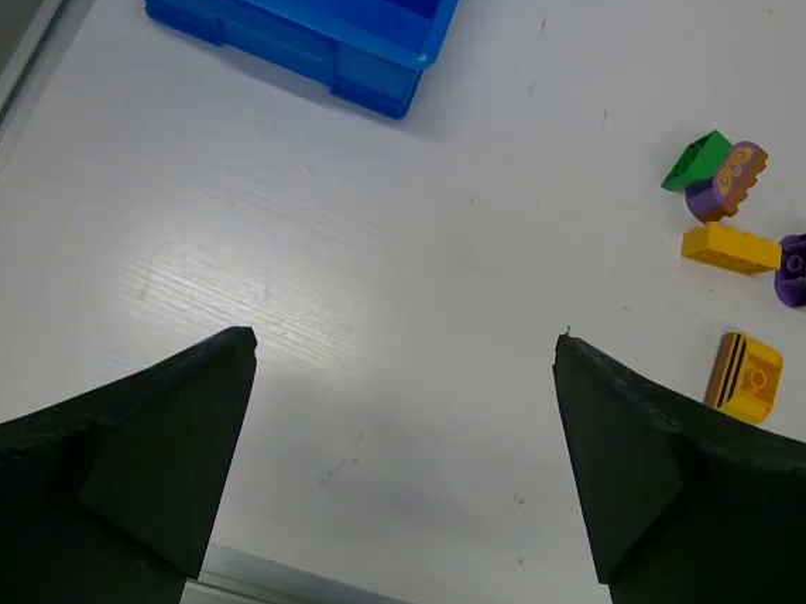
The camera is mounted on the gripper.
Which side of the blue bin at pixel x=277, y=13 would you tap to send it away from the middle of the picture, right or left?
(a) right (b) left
a

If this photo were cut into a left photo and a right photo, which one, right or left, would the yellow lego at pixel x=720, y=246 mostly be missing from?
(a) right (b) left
b

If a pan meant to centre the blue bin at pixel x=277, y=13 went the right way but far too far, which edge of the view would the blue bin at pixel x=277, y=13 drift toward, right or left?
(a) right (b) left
a

